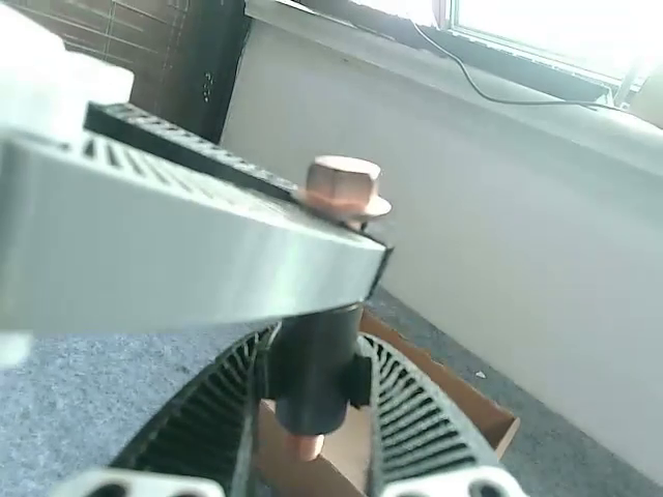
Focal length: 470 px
sensor-to-point at (x=454, y=282) distance - 52.2cm
deeper object, the point at (x=479, y=221) vs the point at (x=366, y=400) - the point at (x=479, y=221)
viewer distance to the point at (x=134, y=26) - 60.0cm
the point at (x=315, y=104) camera depth - 63.0cm
the point at (x=13, y=449) distance to camera - 24.6cm
the point at (x=366, y=400) distance from the point at (x=337, y=373) - 1.0cm
the point at (x=337, y=373) depth from viewpoint - 11.0cm
